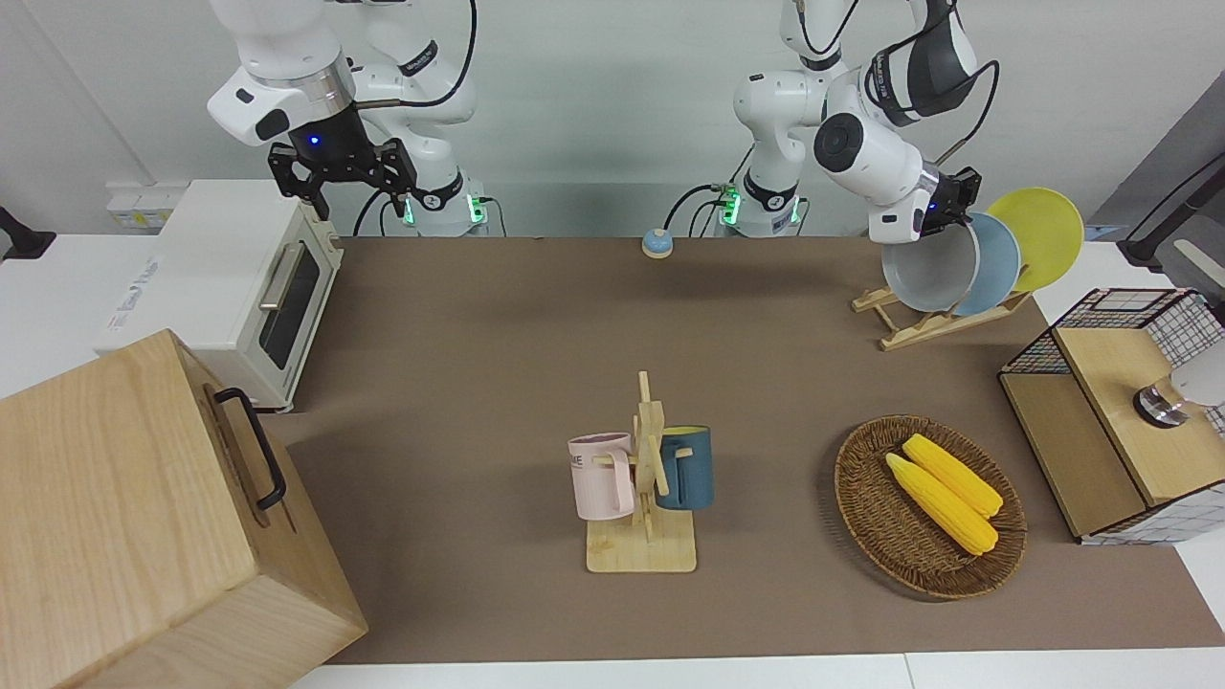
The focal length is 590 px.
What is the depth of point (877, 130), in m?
0.72
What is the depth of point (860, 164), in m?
0.73
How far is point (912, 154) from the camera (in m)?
0.77
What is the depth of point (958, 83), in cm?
69.2
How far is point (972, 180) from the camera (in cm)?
85.8
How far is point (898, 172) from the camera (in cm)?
75.3
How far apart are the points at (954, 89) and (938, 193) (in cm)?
16.6
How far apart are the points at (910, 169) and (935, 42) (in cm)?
15.0
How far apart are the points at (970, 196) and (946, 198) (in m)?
0.08
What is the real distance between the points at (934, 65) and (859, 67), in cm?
10.5
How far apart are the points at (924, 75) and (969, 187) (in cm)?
25.0
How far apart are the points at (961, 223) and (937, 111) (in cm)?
27.4
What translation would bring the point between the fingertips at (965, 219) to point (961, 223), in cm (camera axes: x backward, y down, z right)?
1.5, 0.9, -1.5
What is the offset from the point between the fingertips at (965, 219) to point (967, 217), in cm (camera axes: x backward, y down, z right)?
2.2, 0.2, -1.0
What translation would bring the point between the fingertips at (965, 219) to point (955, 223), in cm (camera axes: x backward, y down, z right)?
1.2, 0.9, -2.2
